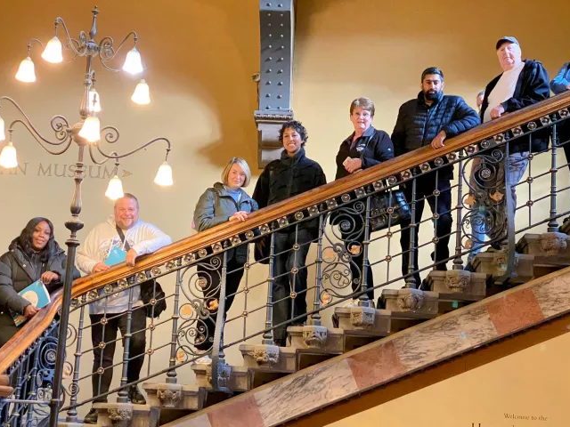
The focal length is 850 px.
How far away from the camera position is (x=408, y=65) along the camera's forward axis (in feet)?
23.8

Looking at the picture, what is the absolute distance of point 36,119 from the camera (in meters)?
7.36

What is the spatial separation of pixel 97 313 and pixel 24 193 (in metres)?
2.40

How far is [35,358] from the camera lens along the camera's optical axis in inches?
189

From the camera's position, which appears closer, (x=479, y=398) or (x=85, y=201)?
(x=479, y=398)

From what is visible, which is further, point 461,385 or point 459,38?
point 459,38

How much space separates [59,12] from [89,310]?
335 centimetres

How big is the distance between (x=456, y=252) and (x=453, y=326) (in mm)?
426

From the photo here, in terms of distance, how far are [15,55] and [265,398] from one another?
4.31 meters

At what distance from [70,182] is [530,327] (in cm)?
419

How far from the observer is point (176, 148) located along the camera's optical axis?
23.9 ft

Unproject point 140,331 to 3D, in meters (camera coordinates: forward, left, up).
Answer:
(5.07, 0.86, -0.70)

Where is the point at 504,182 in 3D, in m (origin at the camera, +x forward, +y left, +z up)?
(4.83, -1.26, 0.18)

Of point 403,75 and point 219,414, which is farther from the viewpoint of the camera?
point 403,75

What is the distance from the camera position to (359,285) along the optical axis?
16.1 ft

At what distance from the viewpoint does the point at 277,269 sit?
5116mm

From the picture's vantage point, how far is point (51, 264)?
5.62m

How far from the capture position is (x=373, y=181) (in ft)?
16.0

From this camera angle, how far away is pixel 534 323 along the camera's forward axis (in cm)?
466

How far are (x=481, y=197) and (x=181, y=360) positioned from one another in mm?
2078

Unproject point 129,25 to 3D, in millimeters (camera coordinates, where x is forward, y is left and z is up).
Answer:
(7471, 1365, 1655)
